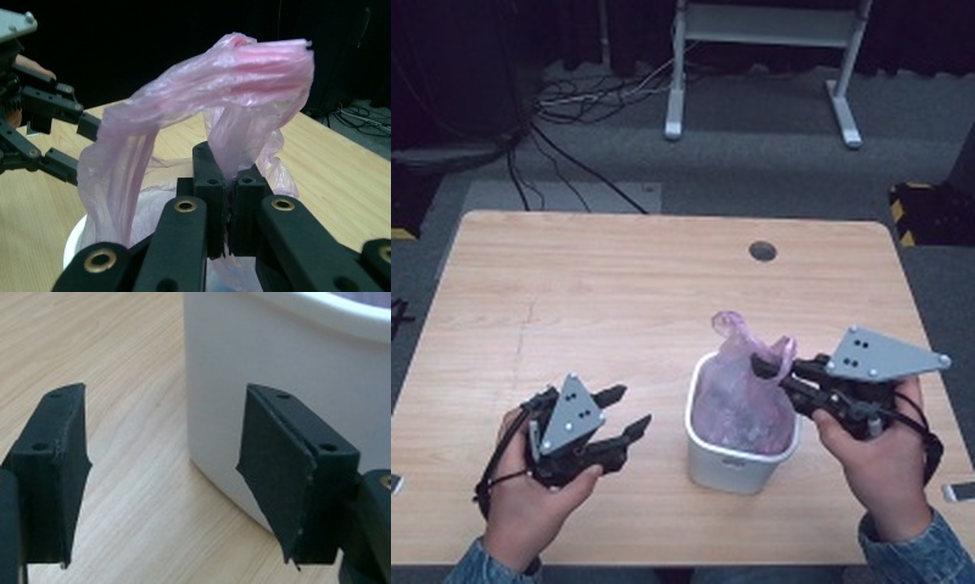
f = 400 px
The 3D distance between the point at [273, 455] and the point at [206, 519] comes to 0.164 m.
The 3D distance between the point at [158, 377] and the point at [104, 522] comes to 0.136 m.
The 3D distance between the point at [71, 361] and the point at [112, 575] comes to 0.197 m.
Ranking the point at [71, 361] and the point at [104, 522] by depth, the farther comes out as the point at [71, 361].
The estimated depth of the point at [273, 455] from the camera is 0.093 m.
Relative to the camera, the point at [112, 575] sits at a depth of 0.224 m.
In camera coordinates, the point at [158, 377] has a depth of 0.331 m.
